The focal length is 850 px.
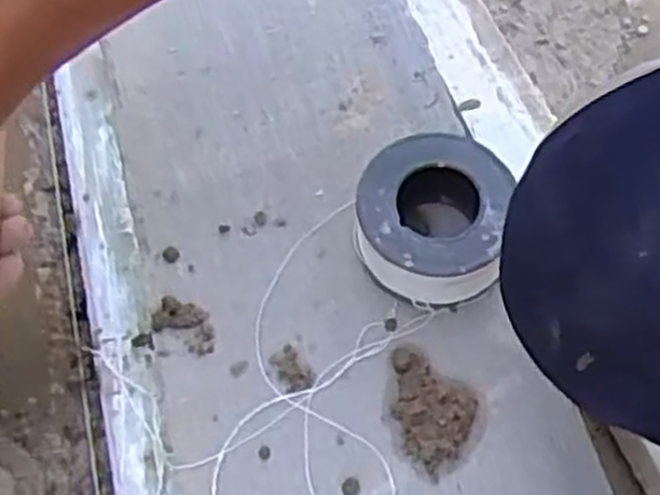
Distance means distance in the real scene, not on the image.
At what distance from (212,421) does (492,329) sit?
0.490 feet

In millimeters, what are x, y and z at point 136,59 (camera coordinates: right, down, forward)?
(-117, -115, 531)

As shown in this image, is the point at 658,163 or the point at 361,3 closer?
the point at 658,163

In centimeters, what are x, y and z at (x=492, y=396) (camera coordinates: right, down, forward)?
(8.3, 7.6, 42.6)

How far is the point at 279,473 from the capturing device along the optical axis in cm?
42.0

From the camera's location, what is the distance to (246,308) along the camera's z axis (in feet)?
1.504

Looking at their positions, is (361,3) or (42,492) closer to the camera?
(42,492)

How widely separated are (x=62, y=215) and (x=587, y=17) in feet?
1.367

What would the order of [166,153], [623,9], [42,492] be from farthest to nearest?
[623,9]
[166,153]
[42,492]

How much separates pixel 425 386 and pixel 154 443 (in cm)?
14.5

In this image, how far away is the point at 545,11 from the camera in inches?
25.86

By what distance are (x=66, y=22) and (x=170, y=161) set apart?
147 mm

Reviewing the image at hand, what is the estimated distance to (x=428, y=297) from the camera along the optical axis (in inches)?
17.68

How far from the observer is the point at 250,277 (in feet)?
1.530

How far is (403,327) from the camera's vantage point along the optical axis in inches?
17.55

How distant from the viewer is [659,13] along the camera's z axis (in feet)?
2.125

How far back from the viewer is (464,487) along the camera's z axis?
16.03 inches

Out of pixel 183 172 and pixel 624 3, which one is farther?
pixel 624 3

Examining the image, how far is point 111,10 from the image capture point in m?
0.367

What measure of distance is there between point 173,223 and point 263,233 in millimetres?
50

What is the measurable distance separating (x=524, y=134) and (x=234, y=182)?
202 mm

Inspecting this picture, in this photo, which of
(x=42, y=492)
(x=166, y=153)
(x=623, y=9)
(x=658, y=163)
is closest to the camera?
(x=658, y=163)

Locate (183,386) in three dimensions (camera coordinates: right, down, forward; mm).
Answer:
(-72, 70, 443)
